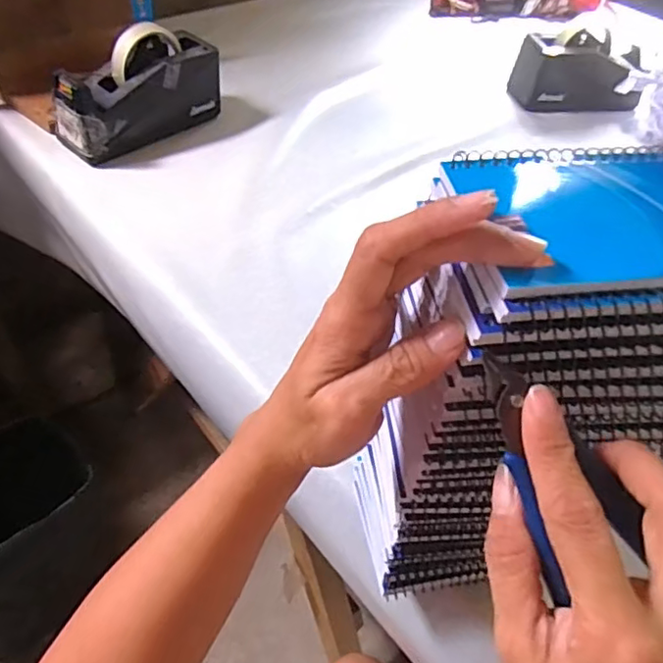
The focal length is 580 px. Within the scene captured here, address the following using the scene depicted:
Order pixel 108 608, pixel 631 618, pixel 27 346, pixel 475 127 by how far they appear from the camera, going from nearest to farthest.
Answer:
pixel 631 618, pixel 108 608, pixel 475 127, pixel 27 346

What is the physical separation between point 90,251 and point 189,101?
231 millimetres

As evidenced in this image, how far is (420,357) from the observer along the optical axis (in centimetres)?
22.3

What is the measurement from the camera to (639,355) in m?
0.230

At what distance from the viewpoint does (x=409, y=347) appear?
0.227 m

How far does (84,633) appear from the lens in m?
0.282

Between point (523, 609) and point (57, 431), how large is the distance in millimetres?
1155

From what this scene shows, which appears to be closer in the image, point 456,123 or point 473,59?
point 456,123

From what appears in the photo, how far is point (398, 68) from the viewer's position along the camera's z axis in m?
0.962

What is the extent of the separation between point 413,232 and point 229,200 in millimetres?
475

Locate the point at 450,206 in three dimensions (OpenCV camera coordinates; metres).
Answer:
(0.040, -0.043, 0.199)

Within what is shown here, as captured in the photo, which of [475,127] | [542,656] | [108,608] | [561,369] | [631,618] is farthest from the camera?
[475,127]

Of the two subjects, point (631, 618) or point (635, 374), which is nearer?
point (631, 618)

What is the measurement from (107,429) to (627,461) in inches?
49.16

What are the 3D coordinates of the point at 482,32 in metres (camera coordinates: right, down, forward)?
(0.274, -0.548, 1.060)

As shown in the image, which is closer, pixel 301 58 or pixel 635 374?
pixel 635 374

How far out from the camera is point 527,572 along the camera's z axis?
0.210m

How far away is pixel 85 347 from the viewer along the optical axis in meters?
1.303

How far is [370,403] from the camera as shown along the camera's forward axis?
22.5cm

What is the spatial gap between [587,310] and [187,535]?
19.8 centimetres

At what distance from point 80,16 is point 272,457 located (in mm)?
732

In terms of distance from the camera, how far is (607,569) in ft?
0.609

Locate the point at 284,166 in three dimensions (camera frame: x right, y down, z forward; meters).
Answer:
(-0.057, -0.202, 0.703)
